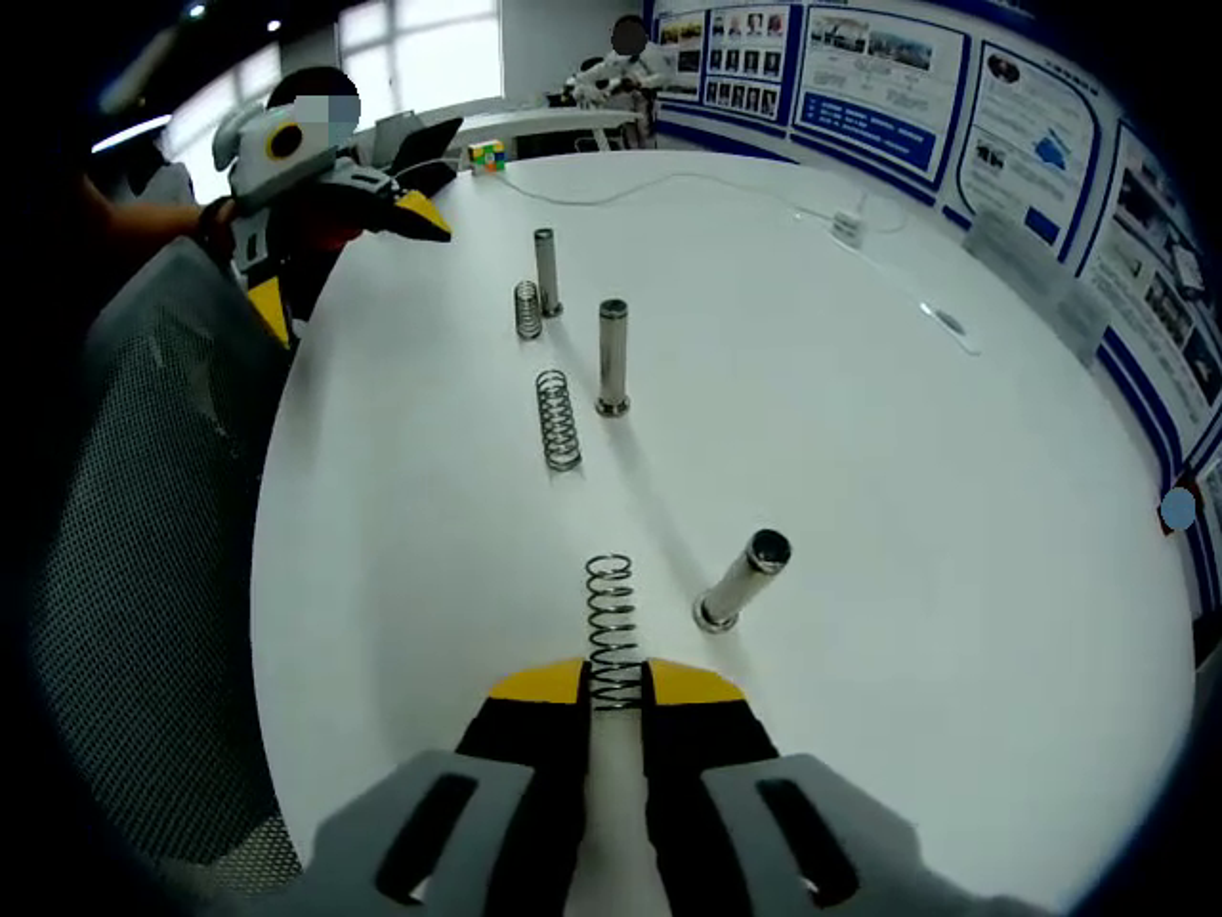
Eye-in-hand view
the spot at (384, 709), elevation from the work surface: 0.0 cm
